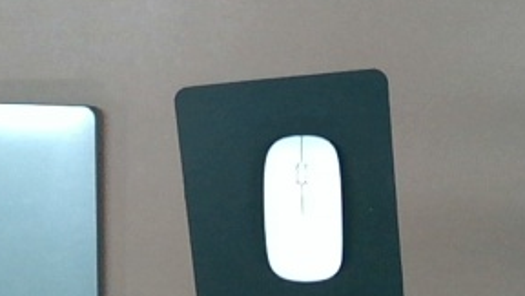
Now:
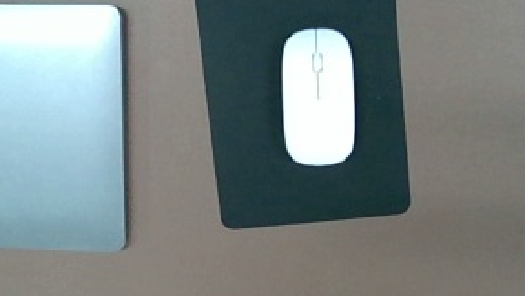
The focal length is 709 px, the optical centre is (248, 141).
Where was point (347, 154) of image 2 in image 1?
[335, 270]
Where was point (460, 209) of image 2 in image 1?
out of view
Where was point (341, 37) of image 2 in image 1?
[329, 145]
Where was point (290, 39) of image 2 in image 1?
[274, 146]
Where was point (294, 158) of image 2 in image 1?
[277, 272]
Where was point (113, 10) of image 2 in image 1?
[88, 111]
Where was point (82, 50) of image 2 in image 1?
[55, 152]
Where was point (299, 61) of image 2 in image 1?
[283, 170]
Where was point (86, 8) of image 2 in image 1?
[60, 108]
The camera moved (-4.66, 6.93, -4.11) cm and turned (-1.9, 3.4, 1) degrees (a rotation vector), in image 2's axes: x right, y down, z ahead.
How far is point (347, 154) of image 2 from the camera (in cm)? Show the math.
Match in image 1: (335, 270)
Lens distortion: small
Corrected for the turn = (335, 270) rotated by (1.9, -3.4, -1) degrees = (294, 244)
Parallax in y = 244 - 154 = 90 px
Pixels from centre = 244 - 141 = 103 px
Depth = (focal length * move down - pixels from centre * move ahead) / parallax = (709 * 6.93 - 103 * (-4.11)) / 90 = (4913.37 - (-423.33)) / 90 = 5336.7 / 90 = 59.3 cm
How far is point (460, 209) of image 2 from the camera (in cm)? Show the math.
Match in image 1: out of view, so can't triangulate
Depth ~ 60.8 cm
